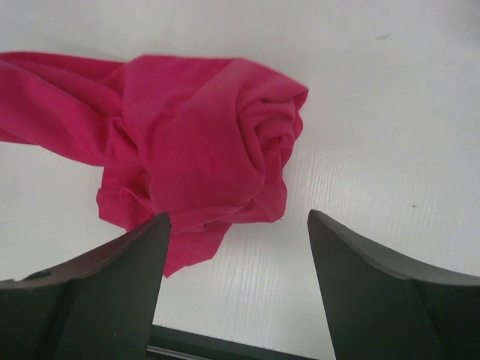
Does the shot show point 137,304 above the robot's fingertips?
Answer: no
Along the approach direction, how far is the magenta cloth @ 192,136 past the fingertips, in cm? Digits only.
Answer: 8.6
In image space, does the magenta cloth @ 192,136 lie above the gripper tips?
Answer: yes
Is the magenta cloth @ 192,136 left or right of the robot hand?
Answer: left
